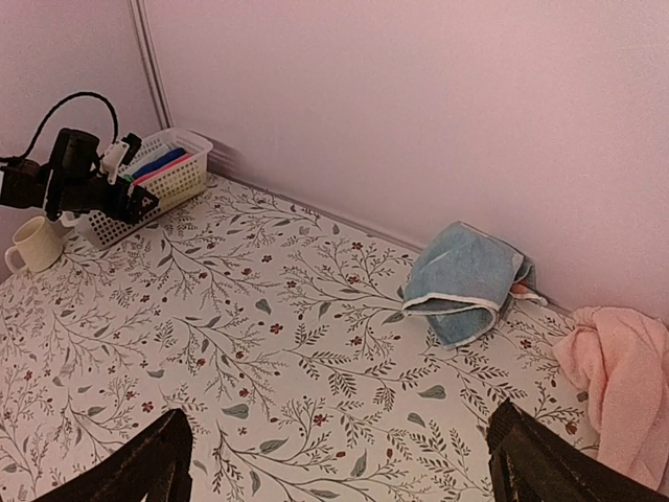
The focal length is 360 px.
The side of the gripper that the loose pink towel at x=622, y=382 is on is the right.
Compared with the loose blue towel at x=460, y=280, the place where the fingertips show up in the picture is lower.
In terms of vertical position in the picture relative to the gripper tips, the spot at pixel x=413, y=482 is further down.
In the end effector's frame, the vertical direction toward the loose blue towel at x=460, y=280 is down.
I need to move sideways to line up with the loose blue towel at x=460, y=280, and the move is 15.1 centimeters right.
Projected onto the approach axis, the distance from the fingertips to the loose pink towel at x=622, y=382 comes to 13.4 centimeters.
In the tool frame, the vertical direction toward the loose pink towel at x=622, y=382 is down.
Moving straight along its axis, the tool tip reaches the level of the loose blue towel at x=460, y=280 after 29.7 centimeters.
